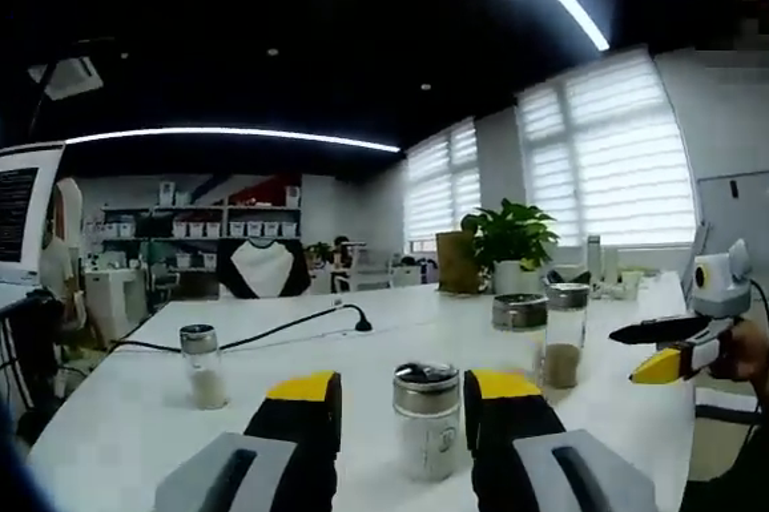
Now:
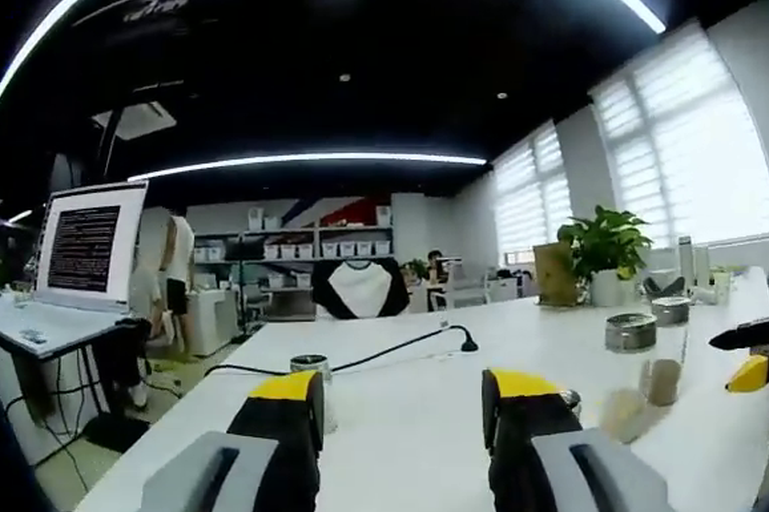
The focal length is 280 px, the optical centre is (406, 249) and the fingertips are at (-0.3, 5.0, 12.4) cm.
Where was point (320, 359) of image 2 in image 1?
[207, 328]
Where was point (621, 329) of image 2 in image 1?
[509, 307]
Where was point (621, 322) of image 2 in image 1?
[509, 300]
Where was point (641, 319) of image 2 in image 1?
[531, 299]
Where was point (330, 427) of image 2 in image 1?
[221, 401]
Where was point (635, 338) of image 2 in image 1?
[523, 316]
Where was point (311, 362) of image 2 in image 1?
[199, 331]
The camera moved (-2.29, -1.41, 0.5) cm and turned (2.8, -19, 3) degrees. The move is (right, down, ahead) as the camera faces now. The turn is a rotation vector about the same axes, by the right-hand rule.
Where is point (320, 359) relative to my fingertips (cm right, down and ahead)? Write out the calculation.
Same point in image 1: (207, 328)
Lens distortion: too large to triangulate
Depth ≈ 28.2 cm
Right of the camera ≈ -9.5 cm
Down from the camera ≈ 12.1 cm
Offset = (right, down, depth) - fingertips = (-9.5, 12.1, 28.2) - (-0.3, 5.0, 12.4) = (-9.2, 7.1, 15.8) cm
Between the fingers? no
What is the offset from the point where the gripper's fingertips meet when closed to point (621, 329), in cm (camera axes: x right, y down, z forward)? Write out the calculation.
Same point in image 1: (509, 307)
Lens distortion: too large to triangulate
Depth ≈ 17.8 cm
Right of the camera ≈ 18.3 cm
Down from the camera ≈ 6.7 cm
Offset = (right, down, depth) - fingertips = (18.3, 6.7, 17.8) - (-0.3, 5.0, 12.4) = (18.6, 1.7, 5.4) cm
Between the fingers? no
